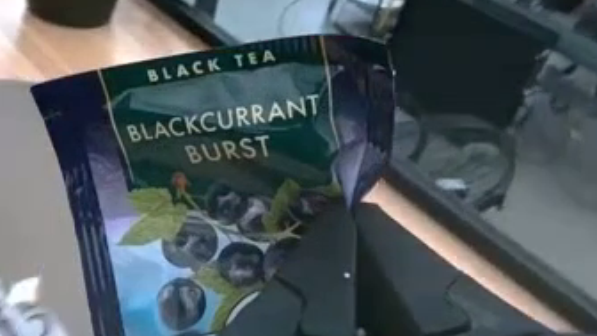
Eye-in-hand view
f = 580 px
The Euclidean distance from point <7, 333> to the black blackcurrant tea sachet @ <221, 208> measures 11.7cm.
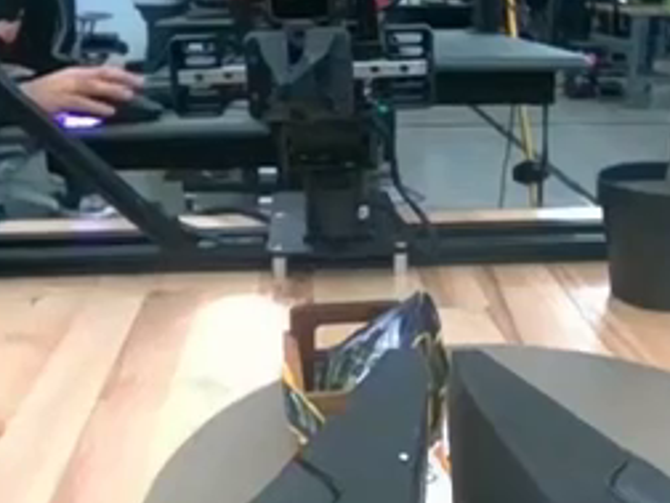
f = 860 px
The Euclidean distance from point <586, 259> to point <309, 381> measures 39.2cm.
